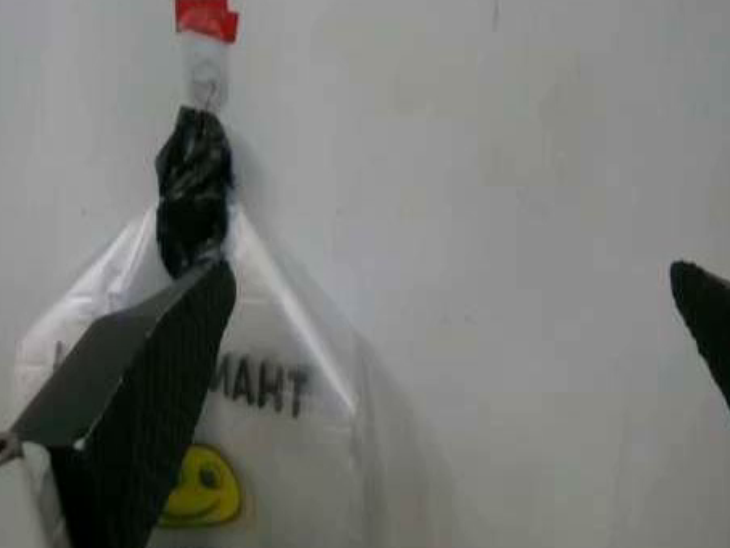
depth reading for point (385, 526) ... 49.6 cm
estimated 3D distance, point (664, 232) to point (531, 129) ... 13.6 cm
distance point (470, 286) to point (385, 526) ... 19.0 cm
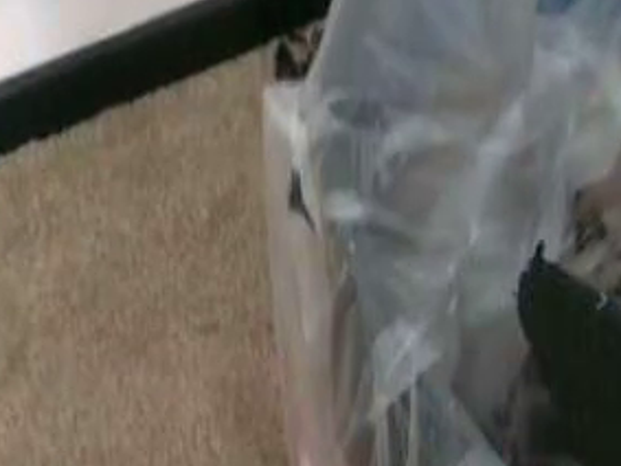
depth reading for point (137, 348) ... 46.5 cm
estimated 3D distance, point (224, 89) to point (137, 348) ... 18.3 cm
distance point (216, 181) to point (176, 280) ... 7.1 cm
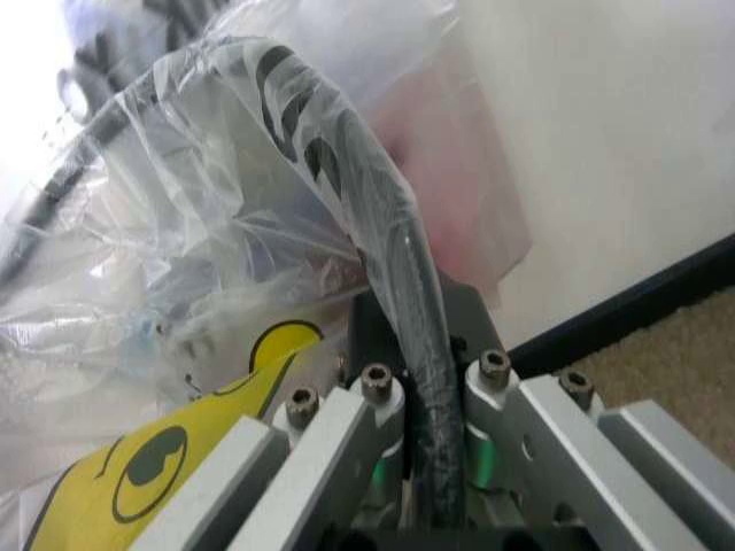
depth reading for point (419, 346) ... 9.4 cm
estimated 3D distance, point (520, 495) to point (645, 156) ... 33.8 cm
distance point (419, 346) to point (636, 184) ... 34.3 cm
